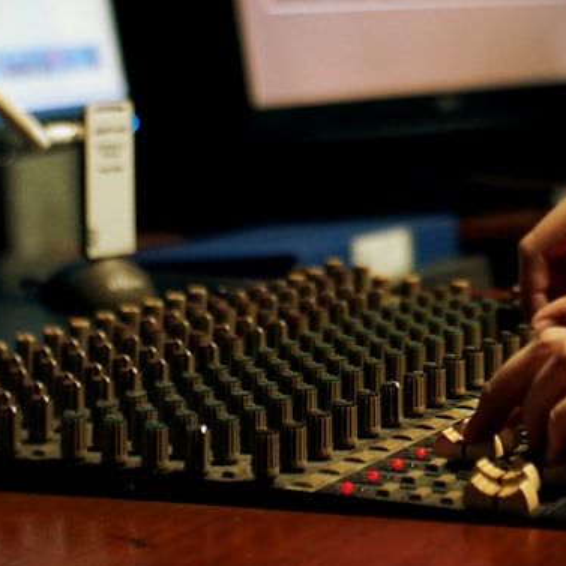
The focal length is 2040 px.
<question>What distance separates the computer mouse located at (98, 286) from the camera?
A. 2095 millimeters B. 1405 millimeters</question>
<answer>B. 1405 millimeters</answer>
